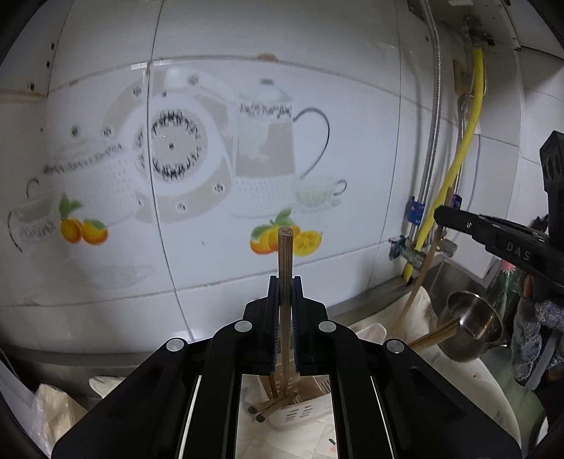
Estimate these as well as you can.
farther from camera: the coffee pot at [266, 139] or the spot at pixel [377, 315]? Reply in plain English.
The spot at pixel [377, 315] is the farther one.
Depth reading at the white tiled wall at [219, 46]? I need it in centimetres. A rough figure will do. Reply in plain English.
The camera is 15 cm from the white tiled wall at [219, 46].
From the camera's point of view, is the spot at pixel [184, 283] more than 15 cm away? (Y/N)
Y
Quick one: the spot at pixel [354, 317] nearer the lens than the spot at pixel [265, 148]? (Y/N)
N
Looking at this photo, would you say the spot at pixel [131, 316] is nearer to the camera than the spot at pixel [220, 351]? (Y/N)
N
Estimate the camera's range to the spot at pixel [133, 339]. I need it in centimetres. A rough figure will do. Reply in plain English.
Estimated at 24 cm.
